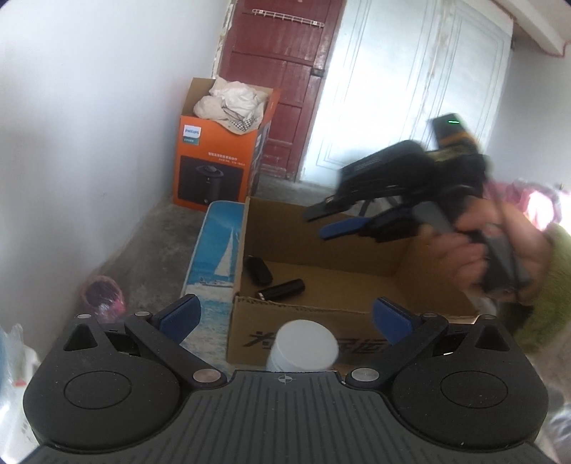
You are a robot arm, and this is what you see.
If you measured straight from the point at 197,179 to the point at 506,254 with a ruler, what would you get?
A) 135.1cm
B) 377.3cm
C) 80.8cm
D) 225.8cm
A
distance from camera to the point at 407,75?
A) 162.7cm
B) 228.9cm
A
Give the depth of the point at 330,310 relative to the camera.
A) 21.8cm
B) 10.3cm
A
